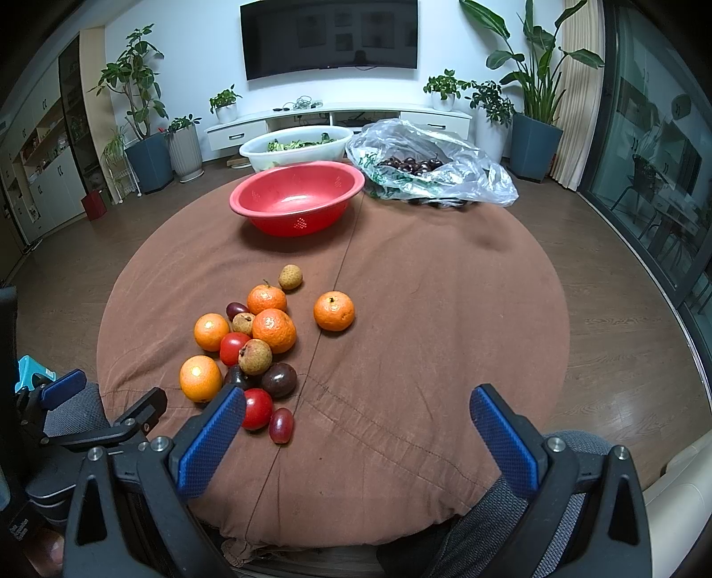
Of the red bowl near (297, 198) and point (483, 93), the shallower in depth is the red bowl near (297, 198).
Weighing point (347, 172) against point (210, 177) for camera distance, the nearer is point (347, 172).
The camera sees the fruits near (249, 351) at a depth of 19.0cm.
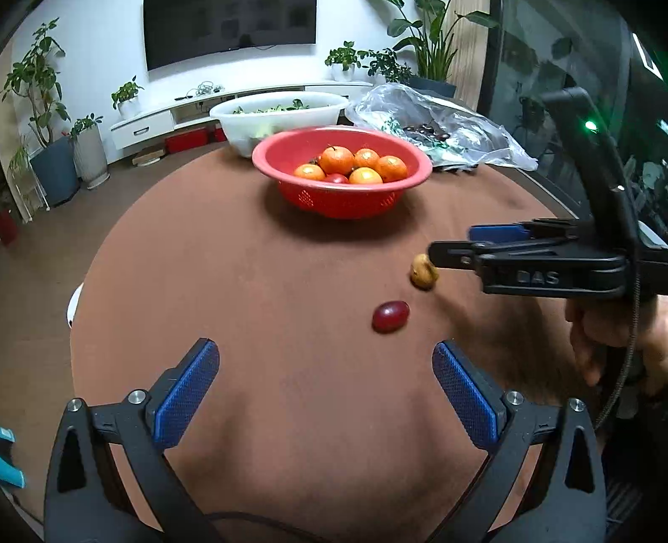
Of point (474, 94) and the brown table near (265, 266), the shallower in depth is the brown table near (265, 266).
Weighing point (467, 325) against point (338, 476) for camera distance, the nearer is point (338, 476).
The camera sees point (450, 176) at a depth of 40.0cm.
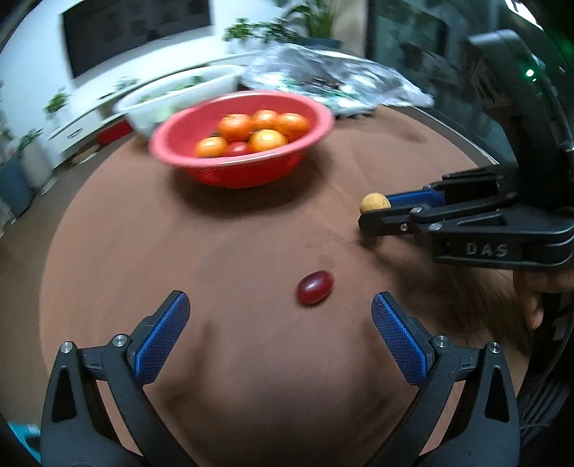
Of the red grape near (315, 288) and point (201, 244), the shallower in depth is the red grape near (315, 288).
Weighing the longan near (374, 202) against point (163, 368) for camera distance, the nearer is point (163, 368).
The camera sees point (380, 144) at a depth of 30.4cm.
